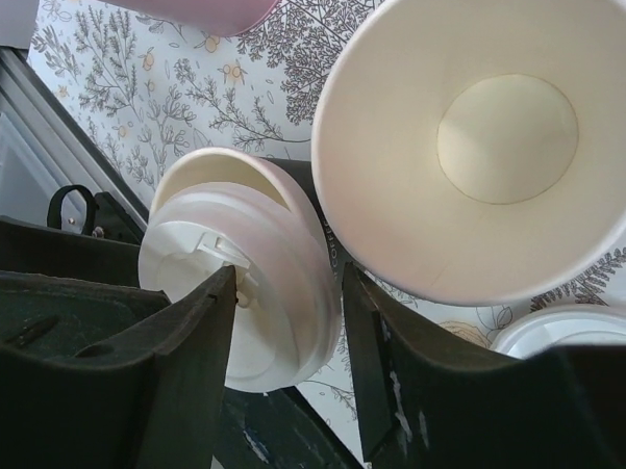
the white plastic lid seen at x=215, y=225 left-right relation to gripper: left
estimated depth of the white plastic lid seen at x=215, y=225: 137 mm
